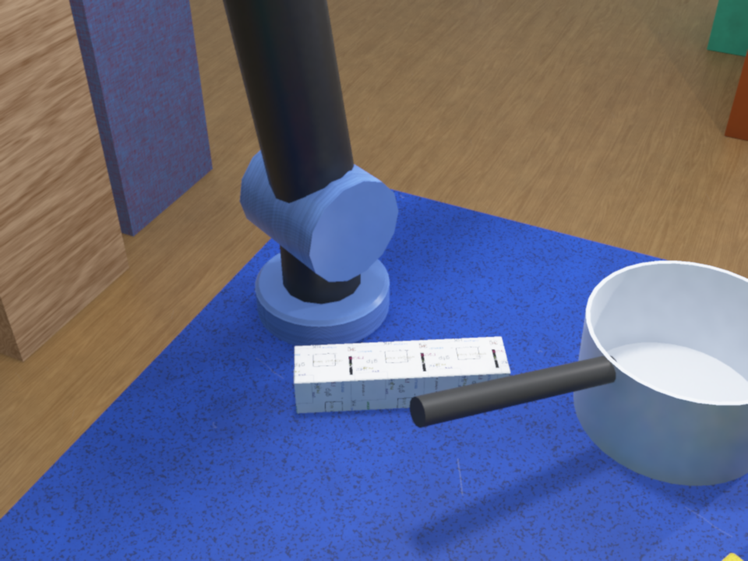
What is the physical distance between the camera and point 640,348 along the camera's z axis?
0.82 meters

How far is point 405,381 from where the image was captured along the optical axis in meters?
0.75

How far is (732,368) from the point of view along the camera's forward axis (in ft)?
2.62

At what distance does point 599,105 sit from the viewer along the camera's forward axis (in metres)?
2.61

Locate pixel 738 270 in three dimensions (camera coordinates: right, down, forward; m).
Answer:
(0.817, -0.022, 1.998)

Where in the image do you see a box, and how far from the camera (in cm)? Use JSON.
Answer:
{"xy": [391, 372], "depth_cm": 74.9}

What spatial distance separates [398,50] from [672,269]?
7.445ft

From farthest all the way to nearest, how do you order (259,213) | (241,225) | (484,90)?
(484,90) → (241,225) → (259,213)

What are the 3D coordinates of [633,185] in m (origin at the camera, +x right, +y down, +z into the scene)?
(0.661, -0.242, 2.272)

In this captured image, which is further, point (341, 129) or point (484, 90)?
point (484, 90)

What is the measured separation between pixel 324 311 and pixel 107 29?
49.61 inches

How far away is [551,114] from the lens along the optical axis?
256.9cm

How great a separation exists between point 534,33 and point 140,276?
169.0cm

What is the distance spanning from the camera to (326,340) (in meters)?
0.81

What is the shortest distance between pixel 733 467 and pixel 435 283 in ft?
1.09

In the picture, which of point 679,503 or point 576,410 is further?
point 576,410

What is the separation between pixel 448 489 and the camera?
70.0cm

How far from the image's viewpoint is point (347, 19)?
311.2 cm
